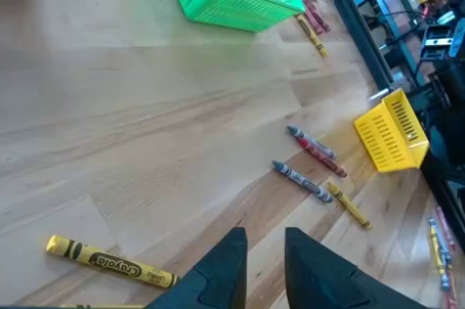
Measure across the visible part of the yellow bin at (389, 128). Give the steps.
Real size ≈ 10.0 cm
Edges: (377, 105), (408, 167)
Size in the image = sqrt((408 - 377)^2 + (167 - 105)^2) = 69 px
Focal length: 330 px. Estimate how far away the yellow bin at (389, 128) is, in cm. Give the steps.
Distance = focal length * real size / size in the image = 330 * 10.0 / 69 = 47.8 cm
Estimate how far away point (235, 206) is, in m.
0.267
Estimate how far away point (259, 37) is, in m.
0.397
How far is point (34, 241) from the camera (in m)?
0.161
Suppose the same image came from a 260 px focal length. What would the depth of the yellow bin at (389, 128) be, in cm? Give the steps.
Distance = focal length * real size / size in the image = 260 * 10.0 / 69 = 37.7 cm
